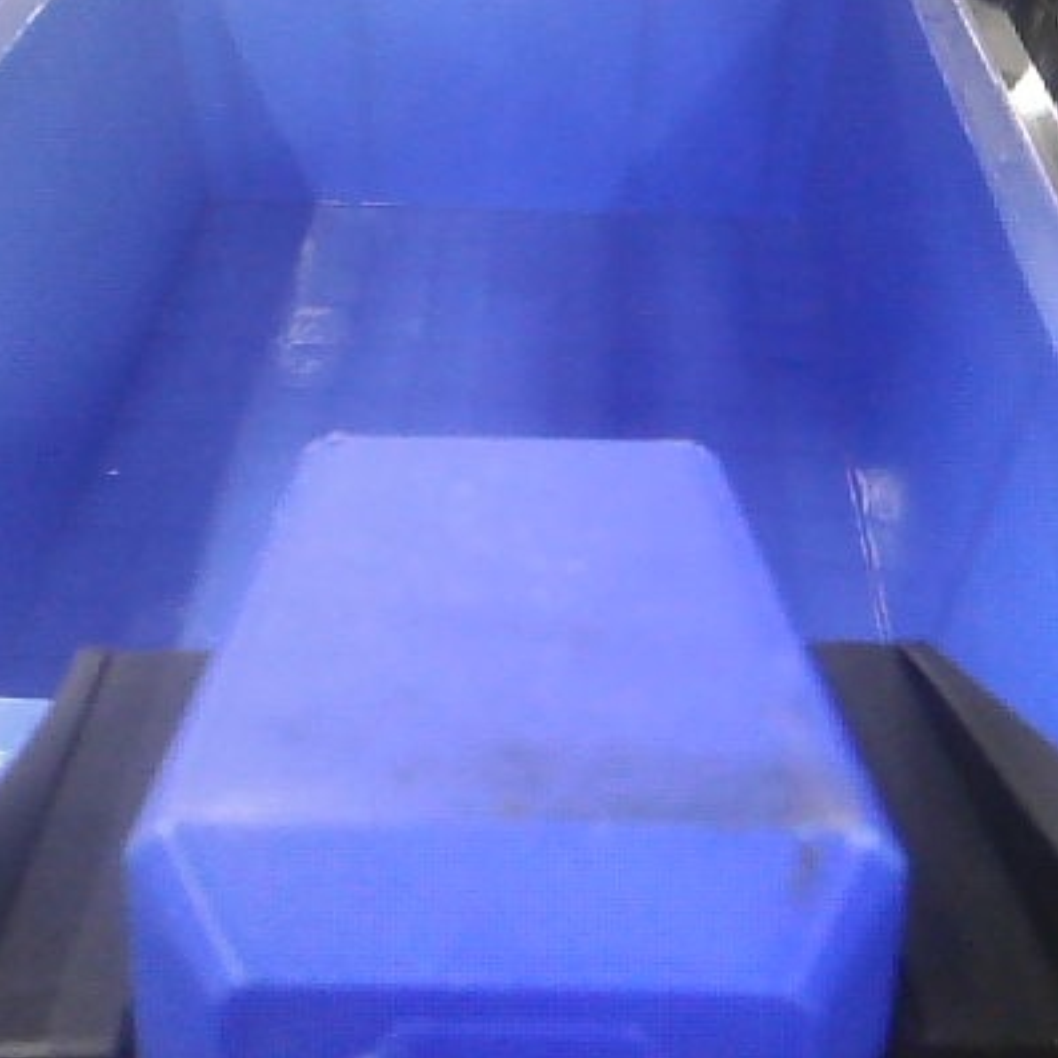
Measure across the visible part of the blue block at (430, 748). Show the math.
Actual span: about 3.7 cm
Edge pixels: (174, 748), (848, 748)
Span in pixels = 848 - 174 = 674 px
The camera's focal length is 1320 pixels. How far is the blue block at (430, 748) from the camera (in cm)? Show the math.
Depth = focal length * actual span / span in pixels = 1320 * 3.7 / 674 = 7.2 cm
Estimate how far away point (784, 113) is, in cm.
64.2
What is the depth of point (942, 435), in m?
0.416
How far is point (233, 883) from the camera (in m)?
0.065
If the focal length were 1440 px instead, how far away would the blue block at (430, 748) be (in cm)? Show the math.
Depth = focal length * actual span / span in pixels = 1440 * 3.7 / 674 = 7.9 cm
